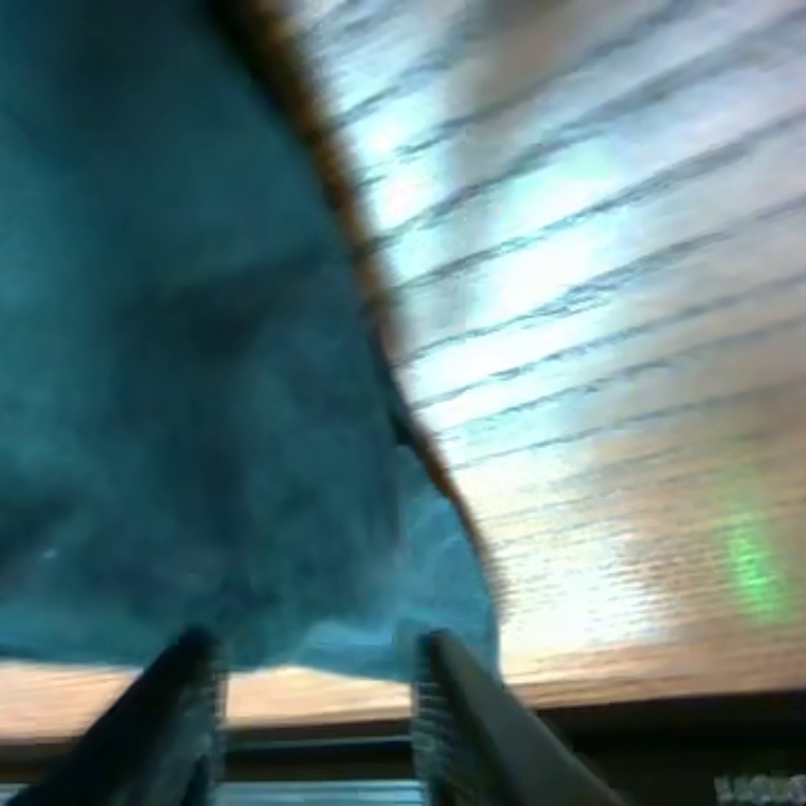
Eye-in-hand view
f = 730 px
How far forward is the black garment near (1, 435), measured from the fingertips along where the gripper points? [centimetres] Answer: 2.7
Lateral shift needed to align the end effector with the black garment? [centimetres] Use signs: + is right. Answer: -4.8
End effector frame, image vertical: up or down toward the black garment? Answer: up
